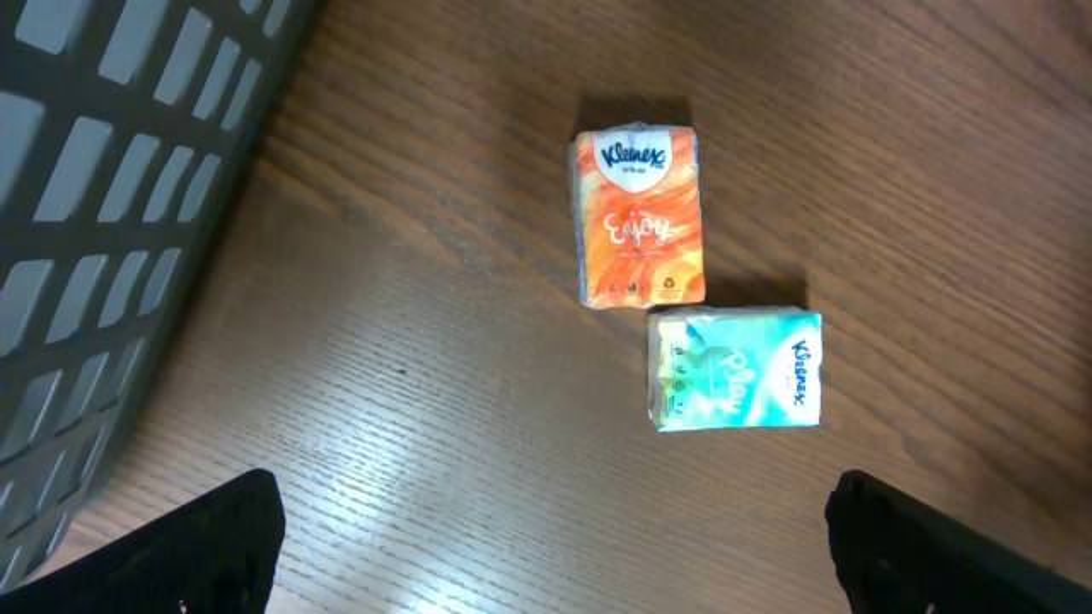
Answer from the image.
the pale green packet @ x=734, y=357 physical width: 5.1 cm
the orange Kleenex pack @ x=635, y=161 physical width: 5.3 cm
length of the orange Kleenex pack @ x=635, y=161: 7.6 cm
